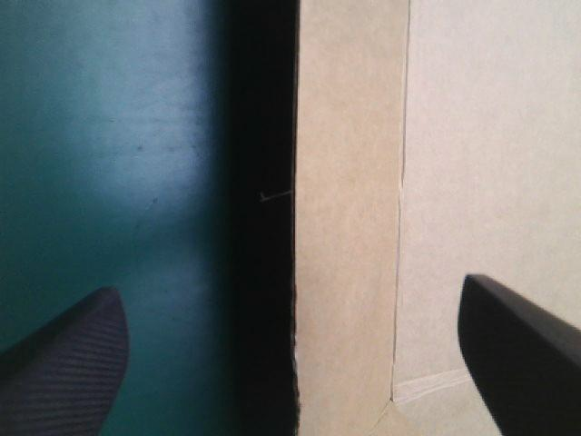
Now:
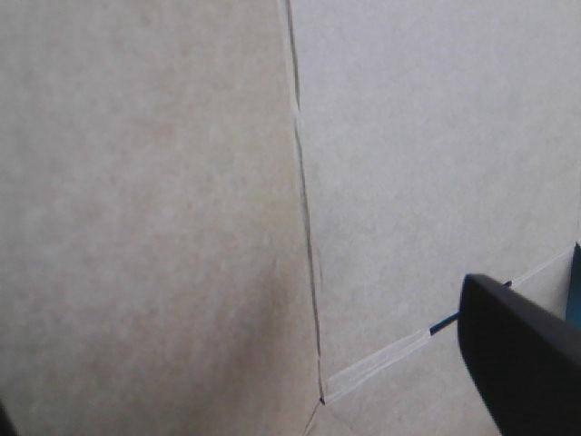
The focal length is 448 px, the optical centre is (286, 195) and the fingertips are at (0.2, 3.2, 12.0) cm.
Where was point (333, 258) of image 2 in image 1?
[411, 292]
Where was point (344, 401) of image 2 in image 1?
[407, 406]
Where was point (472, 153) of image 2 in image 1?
[513, 238]
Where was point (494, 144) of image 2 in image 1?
[530, 236]
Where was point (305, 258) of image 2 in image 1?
[394, 284]
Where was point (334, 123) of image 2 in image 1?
[422, 200]
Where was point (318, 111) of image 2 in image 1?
[413, 190]
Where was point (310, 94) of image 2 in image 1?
[409, 179]
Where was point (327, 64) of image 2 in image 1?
[422, 163]
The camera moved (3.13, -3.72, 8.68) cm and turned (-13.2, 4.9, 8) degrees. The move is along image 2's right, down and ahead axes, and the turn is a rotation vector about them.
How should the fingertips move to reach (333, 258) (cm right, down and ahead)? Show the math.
In image 1: (411, 292)
Lens distortion: small
Without the rotation = (411, 292) rotated by (13.2, -4.9, -8) degrees = (373, 172)
Parallax in y = 172 - 258 = -86 px
Pixels from centre = 172 - 195 = -23 px
Depth = (focal length · move down - pixels from centre · move ahead) / parallax = (448 · (-3.72) - (-23) · 8.68) / (-86) = (-1666.56 - (-199.64)) / (-86) = -1466.92 / (-86) = 17.1 cm
Right of the camera = (x - centre x) · depth / focal length = (333 - 286) · 17.1 / 448 = 1.8 cm
Down from the camera = (y - centre y) · depth / focal length = (258 - 195) · 17.1 / 448 = 2.4 cm
Offset = (right, down, depth) - fingertips = (1.8, 2.4, 17.1) - (0.2, 3.2, 12.0) = (1.6, -0.8, 5.1) cm
If I closed now, would that point be between the fingertips? no
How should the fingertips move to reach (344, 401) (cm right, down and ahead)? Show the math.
In image 1: (407, 406)
Lens distortion: small
Without the rotation = (407, 406) rotated by (13.2, -4.9, -8) degrees = (378, 274)
Parallax in y = 274 - 401 = -127 px
Pixels from centre = 274 - 195 = 79 px
Depth = (focal length · move down - pixels from centre · move ahead) / parallax = (448 · (-3.72) - 79 · 8.68) / (-127) = (-1666.56 - 685.72) / (-127) = -2352.28 / (-127) = 18.5 cm
Right of the camera = (x - centre x) · depth / focal length = (344 - 286) · 18.5 / 448 = 2.4 cm
Down from the camera = (y - centre y) · depth / focal length = (401 - 195) · 18.5 / 448 = 8.5 cm
Offset = (right, down, depth) - fingertips = (2.4, 8.5, 18.5) - (0.2, 3.2, 12.0) = (2.2, 5.3, 6.5) cm
If I closed now, would that point be between the fingertips? no
